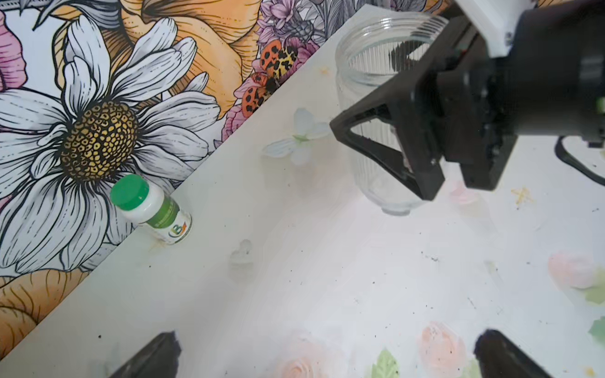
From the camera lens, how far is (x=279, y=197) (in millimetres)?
454

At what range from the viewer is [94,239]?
469mm

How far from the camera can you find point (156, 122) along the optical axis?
0.452 meters

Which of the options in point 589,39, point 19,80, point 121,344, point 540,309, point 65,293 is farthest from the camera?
point 65,293

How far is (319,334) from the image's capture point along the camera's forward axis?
34.8 cm

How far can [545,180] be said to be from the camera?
358 millimetres

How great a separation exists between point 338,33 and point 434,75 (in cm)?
53.3

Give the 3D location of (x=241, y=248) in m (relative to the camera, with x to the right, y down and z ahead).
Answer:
(-0.080, 0.074, 0.430)

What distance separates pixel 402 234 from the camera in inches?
14.84

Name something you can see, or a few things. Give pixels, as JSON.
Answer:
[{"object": "empty jar", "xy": [361, 51]}]

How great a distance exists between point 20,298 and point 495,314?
1.861ft

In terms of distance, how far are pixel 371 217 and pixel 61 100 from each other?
377 mm

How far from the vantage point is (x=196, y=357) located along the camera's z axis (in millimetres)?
375

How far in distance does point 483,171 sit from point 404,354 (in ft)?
0.787

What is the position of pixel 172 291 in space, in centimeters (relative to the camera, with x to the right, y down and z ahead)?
(-16.5, 12.3, 42.6)

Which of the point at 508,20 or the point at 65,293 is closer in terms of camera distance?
the point at 508,20

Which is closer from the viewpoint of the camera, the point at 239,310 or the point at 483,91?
the point at 483,91

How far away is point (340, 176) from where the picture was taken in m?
0.444
